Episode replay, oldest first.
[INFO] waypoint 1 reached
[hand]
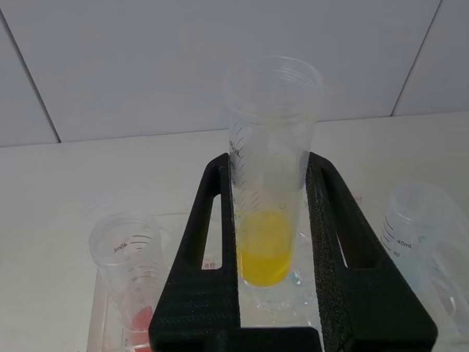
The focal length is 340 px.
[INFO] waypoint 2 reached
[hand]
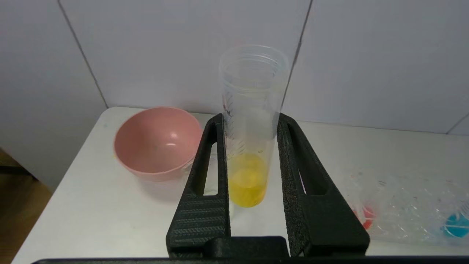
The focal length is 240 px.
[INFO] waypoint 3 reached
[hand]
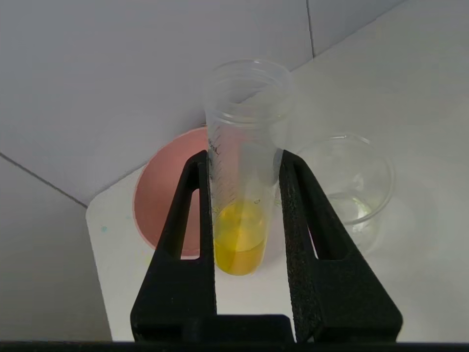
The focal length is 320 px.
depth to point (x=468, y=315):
27.4 cm.
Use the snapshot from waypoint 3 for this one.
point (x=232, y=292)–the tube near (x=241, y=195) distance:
24.8 cm.
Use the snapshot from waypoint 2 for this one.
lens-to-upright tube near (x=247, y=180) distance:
13.5 cm.
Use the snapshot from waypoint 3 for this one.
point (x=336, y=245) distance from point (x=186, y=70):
33.6 cm.
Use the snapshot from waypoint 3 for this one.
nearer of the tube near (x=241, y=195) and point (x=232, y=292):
The tube near (x=241, y=195).
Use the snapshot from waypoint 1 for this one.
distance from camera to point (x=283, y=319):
24.8 cm.
